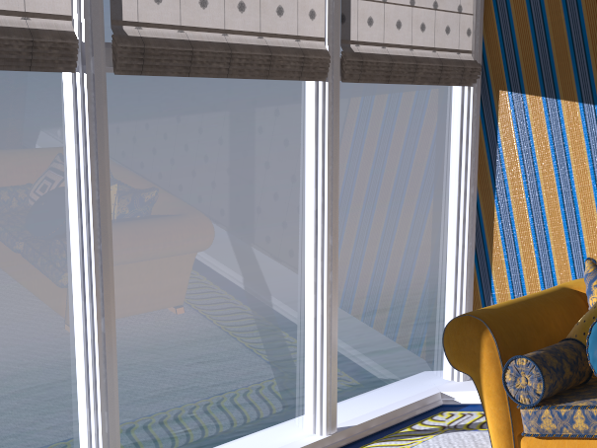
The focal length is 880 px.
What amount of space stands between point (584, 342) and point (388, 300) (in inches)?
1065

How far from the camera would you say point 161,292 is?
2737 cm

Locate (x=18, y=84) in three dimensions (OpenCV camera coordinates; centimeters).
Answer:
(-797, -398, 2622)

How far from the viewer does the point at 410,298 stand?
101 feet

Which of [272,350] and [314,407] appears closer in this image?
[314,407]

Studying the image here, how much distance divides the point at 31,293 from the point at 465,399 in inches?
842

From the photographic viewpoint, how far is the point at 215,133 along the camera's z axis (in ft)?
93.8

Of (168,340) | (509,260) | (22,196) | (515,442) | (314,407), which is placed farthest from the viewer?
(168,340)

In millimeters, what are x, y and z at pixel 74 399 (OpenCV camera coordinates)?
(-6423, 5066, 25895)

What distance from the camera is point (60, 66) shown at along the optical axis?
3.89m

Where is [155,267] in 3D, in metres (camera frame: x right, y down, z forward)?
(-4.34, 1.35, 27.34)

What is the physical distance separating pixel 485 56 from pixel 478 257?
1.41 m

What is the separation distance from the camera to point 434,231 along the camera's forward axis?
31.1m

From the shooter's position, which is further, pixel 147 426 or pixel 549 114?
pixel 147 426

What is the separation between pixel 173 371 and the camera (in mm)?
27452

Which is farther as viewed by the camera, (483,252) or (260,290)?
(260,290)

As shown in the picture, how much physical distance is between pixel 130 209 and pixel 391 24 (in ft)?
73.9

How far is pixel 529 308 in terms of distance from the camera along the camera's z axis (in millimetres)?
3905

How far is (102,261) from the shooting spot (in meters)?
4.11

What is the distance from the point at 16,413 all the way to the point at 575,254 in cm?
2231

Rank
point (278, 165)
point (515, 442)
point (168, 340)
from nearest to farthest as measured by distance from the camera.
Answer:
point (515, 442) < point (168, 340) < point (278, 165)

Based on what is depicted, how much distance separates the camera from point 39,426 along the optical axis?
83.3 feet

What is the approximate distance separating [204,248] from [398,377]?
842cm
